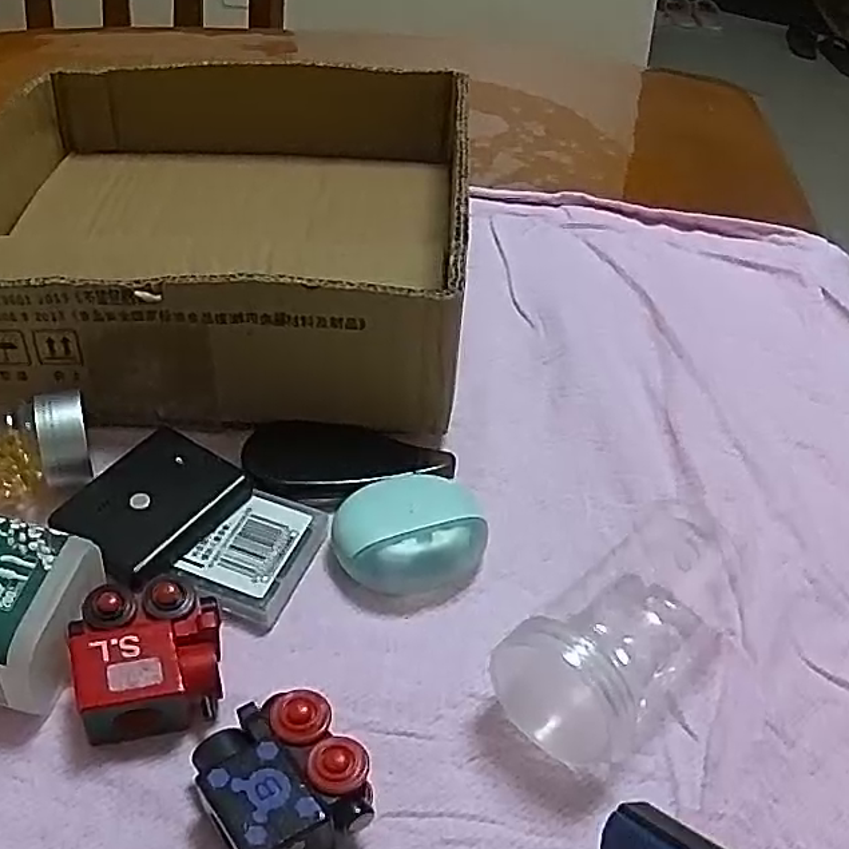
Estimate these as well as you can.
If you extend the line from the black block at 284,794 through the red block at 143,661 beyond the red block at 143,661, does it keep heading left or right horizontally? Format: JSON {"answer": "left"}
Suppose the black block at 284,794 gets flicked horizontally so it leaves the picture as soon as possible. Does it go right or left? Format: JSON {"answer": "left"}
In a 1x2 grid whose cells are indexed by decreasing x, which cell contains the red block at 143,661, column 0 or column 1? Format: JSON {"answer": "column 1"}
